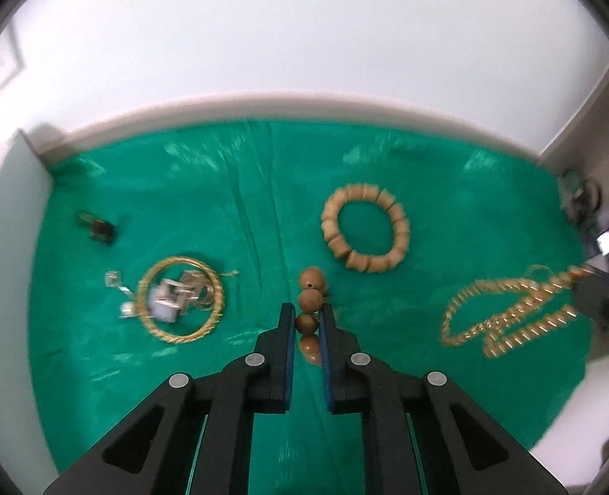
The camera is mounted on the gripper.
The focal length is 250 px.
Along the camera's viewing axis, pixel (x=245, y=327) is 17 centimeters out.
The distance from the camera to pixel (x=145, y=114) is 19 centimeters.
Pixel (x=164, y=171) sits 20 centimeters from the camera.
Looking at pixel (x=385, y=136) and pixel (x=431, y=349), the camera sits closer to pixel (x=431, y=349).
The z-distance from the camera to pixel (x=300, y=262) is 20 centimeters.
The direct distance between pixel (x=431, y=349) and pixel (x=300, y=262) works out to 14 centimeters.
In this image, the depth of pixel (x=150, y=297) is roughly 16 centimeters.
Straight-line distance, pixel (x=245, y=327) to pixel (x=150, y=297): 8 centimeters.
